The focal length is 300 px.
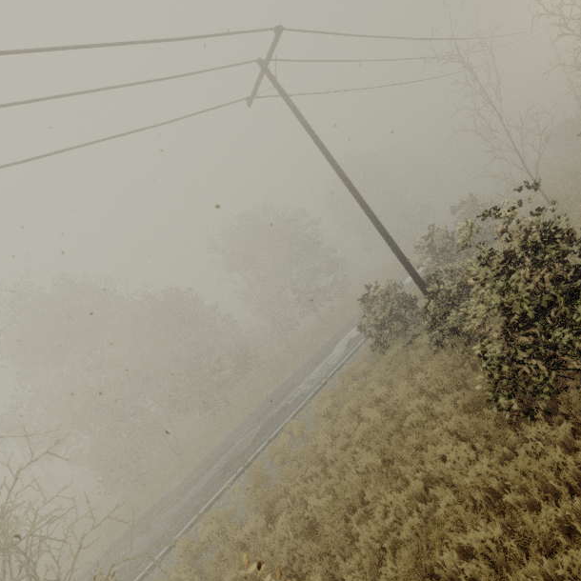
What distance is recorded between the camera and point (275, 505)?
9022 mm

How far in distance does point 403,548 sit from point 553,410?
12.8ft

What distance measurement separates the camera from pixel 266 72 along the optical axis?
1097cm

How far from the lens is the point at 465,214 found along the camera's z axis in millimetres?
23147

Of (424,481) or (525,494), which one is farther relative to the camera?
(424,481)

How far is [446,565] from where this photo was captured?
4.46 meters

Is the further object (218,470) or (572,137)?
(572,137)

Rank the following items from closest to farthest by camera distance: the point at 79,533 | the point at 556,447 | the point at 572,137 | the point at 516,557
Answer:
1. the point at 516,557
2. the point at 556,447
3. the point at 79,533
4. the point at 572,137

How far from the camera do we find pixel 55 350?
72.3 feet

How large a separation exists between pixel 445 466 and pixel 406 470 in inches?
34.2

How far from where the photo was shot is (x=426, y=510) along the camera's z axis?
575 centimetres

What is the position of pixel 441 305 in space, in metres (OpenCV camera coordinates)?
(4.82, 0.48, 9.71)

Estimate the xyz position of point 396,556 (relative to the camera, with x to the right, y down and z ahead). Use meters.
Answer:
(1.88, 4.71, 5.34)

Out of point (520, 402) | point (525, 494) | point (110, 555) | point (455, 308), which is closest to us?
point (525, 494)

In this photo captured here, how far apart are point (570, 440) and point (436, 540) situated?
9.41 ft

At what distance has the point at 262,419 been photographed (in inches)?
674

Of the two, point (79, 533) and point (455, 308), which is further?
point (79, 533)

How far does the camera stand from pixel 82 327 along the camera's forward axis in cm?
2485

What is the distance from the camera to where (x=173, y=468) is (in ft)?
66.3

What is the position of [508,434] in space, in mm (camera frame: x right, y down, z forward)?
(4008, 2660, 5581)

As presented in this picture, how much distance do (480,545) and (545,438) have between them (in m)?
2.59

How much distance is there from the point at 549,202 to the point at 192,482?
2455 cm

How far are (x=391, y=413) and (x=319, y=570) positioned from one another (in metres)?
4.98
